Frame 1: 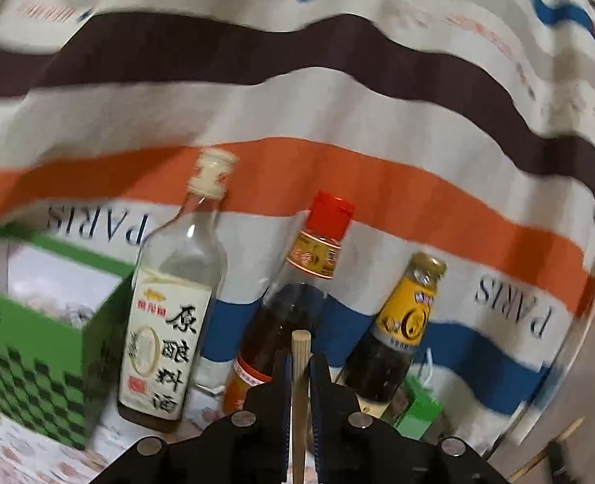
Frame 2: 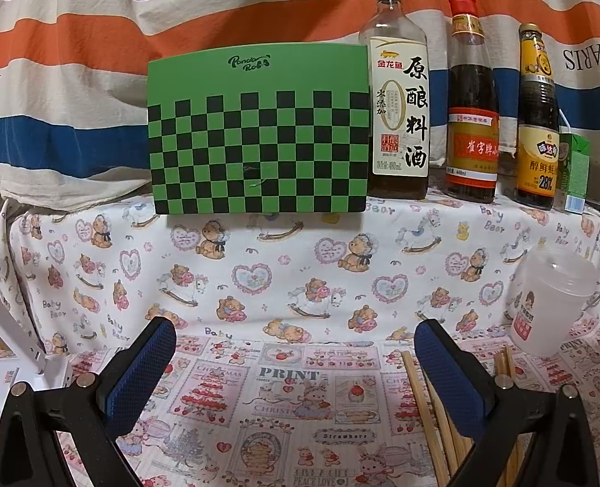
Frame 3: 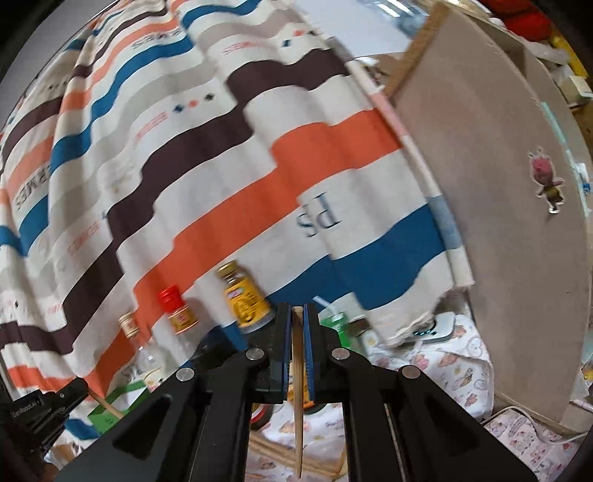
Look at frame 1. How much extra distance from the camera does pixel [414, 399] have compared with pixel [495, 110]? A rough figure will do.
4 cm

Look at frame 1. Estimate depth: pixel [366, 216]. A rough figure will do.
27 cm

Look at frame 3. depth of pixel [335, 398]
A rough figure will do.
6 cm

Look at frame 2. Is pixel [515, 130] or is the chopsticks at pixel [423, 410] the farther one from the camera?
pixel [515, 130]

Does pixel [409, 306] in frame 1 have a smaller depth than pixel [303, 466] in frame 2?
no

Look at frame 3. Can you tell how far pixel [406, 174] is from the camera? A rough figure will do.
24 cm

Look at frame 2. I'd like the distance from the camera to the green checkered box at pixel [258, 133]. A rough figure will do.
19 cm

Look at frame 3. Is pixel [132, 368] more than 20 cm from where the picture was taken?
yes

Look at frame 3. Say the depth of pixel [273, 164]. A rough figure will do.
30 cm

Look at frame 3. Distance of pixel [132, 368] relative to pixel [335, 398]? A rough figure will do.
51 cm

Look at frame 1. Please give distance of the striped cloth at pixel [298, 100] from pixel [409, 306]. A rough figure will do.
20 cm

